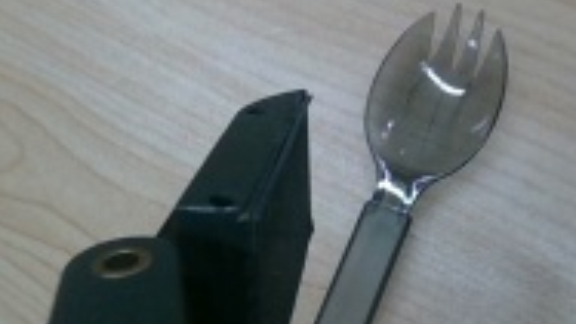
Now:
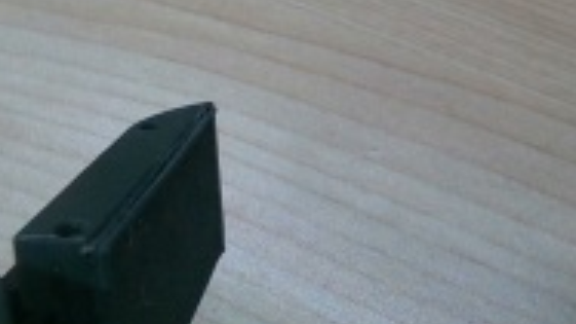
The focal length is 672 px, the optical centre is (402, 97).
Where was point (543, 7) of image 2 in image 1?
out of view
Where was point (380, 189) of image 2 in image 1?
out of view
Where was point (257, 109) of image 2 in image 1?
out of view
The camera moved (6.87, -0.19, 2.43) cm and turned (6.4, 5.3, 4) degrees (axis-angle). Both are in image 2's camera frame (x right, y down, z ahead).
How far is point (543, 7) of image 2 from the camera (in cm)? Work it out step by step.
Match in image 1: out of view, so can't triangulate
Estimated depth ≈ 16.7 cm
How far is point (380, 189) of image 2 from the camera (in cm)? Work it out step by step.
Match in image 1: out of view, so can't triangulate
Estimated depth ≈ 14.2 cm
